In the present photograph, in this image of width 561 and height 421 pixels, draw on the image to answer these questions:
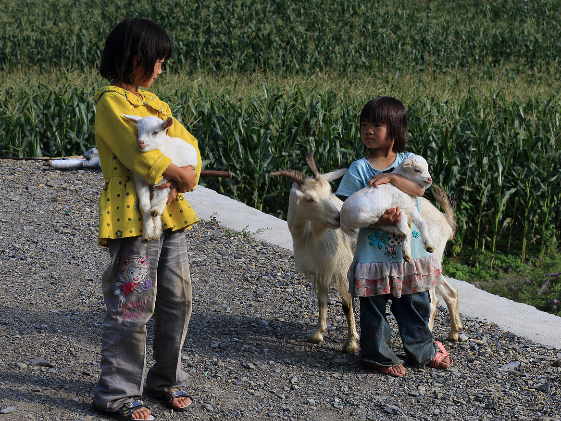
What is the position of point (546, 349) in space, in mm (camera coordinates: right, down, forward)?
(1934, 1005, 4216)

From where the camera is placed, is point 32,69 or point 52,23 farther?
point 52,23

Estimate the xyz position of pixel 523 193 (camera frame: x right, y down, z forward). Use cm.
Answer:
(359, -25, 857)

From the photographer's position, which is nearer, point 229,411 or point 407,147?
point 229,411

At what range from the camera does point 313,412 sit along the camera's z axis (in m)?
3.35

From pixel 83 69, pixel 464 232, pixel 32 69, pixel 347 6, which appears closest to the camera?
pixel 464 232

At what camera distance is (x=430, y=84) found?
13.2 metres

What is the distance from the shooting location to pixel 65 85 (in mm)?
10443

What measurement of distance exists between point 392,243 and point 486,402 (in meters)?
1.11

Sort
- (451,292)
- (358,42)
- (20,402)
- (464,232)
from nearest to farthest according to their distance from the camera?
(20,402) < (451,292) < (464,232) < (358,42)

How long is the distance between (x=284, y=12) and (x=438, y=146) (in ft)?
59.4

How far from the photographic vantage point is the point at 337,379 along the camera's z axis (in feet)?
12.2

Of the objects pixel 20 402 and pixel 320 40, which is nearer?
pixel 20 402

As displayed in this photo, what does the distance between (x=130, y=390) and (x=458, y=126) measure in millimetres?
7014

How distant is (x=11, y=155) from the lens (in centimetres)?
950

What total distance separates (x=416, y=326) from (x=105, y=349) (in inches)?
77.4

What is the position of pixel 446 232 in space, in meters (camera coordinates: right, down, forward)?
(1.24, 0.17, 4.35)

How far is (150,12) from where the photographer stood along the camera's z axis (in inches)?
950

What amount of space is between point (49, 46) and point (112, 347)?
65.6 ft

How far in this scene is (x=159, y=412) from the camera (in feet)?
10.4

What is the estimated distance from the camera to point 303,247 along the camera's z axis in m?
4.08

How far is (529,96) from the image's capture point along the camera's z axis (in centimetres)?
1026

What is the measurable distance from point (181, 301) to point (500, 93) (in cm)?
957
